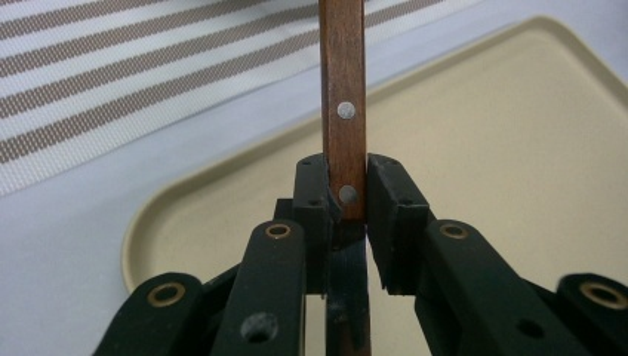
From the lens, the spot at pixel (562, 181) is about 22.5 centimetres away.
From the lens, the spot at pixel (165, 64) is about 18.1 centimetres away.
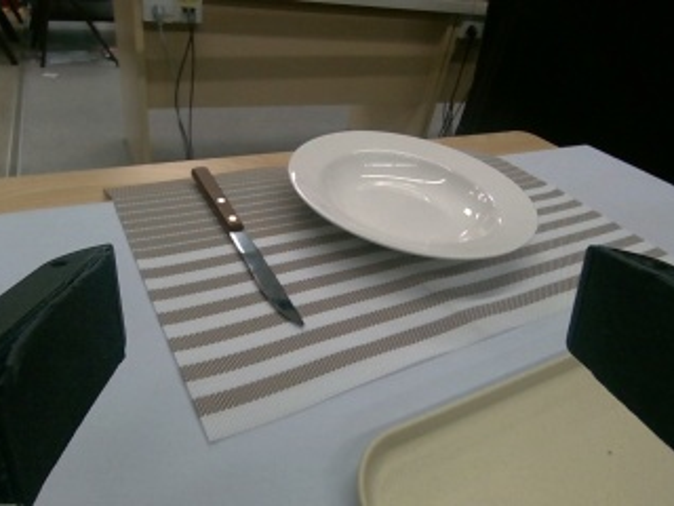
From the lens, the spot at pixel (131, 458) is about 20.1 centimetres away.
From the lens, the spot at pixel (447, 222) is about 41.4 centimetres away.
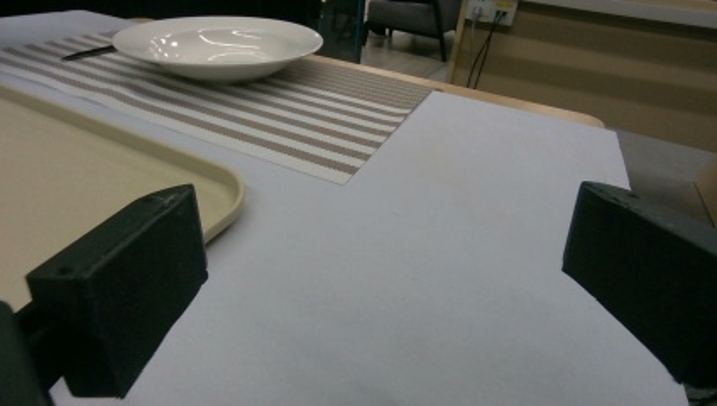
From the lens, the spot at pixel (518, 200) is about 24.3 centimetres away.
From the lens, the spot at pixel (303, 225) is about 20.8 centimetres away.
